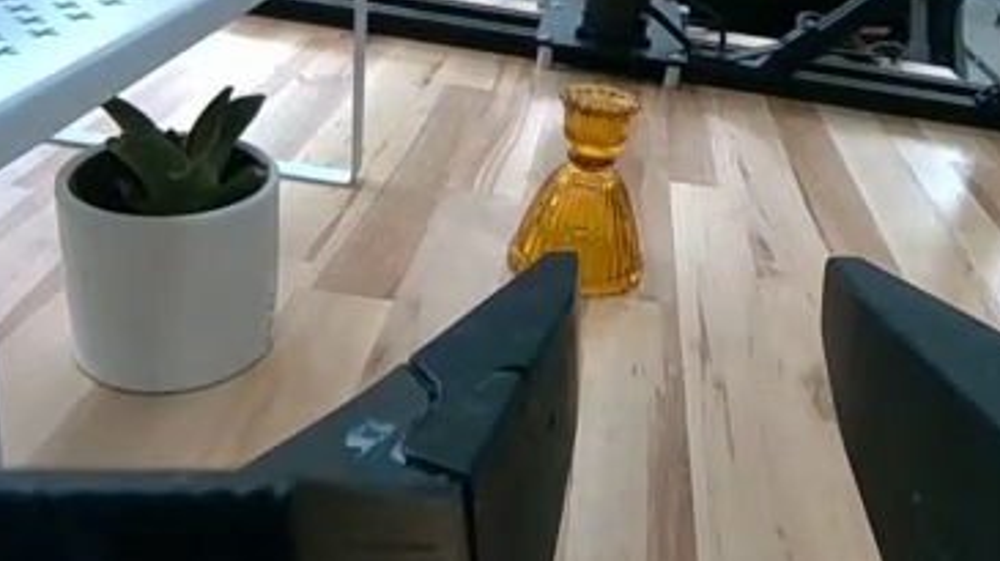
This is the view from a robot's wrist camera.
Question: Is the tool tip left of the small potted plant at pixel <168, 244>?
Answer: No

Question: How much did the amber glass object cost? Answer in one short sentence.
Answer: I can't tell from the photo what it cost.

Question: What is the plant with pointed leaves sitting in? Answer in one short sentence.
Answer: The plant is sitting in a white pot.

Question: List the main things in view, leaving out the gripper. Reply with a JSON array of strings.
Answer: ["potted plant", "amber glass object", "white metal stand", "wooden surface", "black metal frame"]

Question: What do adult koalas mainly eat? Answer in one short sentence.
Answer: Adult koalas mainly eat eucalyptus leaves.

